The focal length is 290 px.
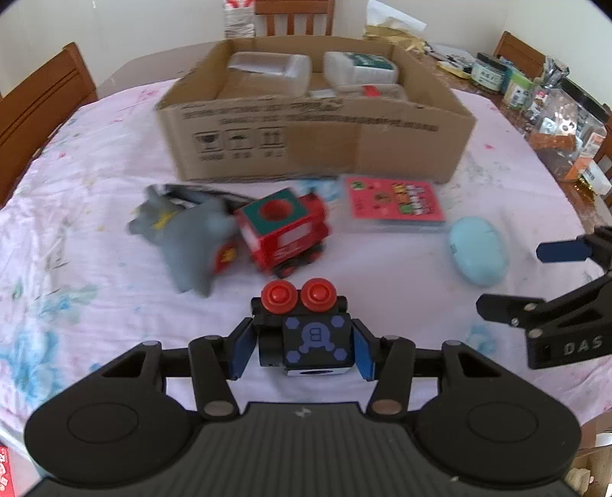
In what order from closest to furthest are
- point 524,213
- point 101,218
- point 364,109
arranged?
point 364,109
point 101,218
point 524,213

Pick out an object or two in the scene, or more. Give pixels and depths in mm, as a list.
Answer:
- red toy train (285, 233): 149 mm
- light blue oval case (478, 250): 177 mm
- cardboard box (318, 142): 200 mm
- grey toy elephant (184, 237): 152 mm
- pink card box (394, 203): 210 mm
- pink flowered cloth (96, 161): 250 mm

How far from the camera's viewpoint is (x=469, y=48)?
1.01 metres

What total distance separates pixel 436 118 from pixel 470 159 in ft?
0.42

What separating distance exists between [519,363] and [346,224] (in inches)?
6.61

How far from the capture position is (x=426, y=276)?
186 millimetres

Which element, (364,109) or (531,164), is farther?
(531,164)

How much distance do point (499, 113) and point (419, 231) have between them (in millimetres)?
379

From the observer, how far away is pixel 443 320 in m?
0.17

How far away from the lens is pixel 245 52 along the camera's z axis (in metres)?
0.27

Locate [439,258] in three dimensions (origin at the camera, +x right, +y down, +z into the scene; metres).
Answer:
(0.101, 0.001, 0.194)

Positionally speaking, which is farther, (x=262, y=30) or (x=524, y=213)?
(x=262, y=30)

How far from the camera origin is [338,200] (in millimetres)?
222

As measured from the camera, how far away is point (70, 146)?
0.28m

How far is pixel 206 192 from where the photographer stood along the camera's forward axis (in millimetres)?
180

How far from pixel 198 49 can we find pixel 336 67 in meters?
0.42

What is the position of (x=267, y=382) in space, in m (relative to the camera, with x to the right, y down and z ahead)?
(-0.019, 0.070, 0.146)

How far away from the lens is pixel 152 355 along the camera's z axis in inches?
3.19
